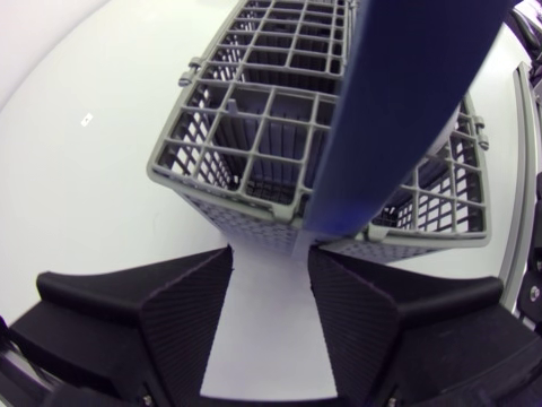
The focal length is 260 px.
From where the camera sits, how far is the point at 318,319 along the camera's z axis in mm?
184

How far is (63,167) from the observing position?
237 millimetres

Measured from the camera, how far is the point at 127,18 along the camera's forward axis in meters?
0.338

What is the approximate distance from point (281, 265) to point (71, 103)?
366mm

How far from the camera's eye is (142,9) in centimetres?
34.4

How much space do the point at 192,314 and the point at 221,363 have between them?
0.143m

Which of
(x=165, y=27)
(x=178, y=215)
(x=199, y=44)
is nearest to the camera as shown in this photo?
(x=178, y=215)

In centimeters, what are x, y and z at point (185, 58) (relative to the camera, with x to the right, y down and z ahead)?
(-11.1, -18.5, 27.8)

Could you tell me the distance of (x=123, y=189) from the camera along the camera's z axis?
0.224 meters

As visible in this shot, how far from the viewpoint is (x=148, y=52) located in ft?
0.952

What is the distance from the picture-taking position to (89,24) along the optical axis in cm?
35.6

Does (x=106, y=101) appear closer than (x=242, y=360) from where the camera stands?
No

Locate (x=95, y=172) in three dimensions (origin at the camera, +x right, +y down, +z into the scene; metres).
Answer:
(-0.193, -0.030, 0.232)

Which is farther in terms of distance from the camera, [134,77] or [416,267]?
[134,77]

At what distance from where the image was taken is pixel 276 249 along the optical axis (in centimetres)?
19.2

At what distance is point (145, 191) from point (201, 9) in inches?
12.66

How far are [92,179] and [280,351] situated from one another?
25.1cm

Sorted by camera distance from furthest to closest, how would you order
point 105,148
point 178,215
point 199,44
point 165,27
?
point 165,27 > point 199,44 > point 105,148 > point 178,215

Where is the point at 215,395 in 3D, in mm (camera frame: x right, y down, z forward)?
(-45, 159, 165)

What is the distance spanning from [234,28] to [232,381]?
24.9cm

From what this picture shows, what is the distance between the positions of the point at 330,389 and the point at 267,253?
12.8 centimetres

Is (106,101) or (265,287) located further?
(106,101)

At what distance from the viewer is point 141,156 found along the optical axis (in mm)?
234
